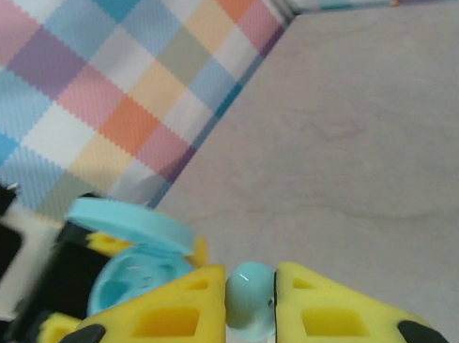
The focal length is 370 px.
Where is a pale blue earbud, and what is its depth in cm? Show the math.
Position in the image: (252, 296)
Endpoints: (250, 261), (250, 341)
Size in pixels = 341 − 261 = 80 px
Physical size ≈ 1.9 cm
Depth = focal length × physical size / size in pixels = 370 × 1.9 / 80 = 8.8 cm
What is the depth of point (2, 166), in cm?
59.6
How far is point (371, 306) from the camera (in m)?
0.068
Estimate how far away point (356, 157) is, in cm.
47.8
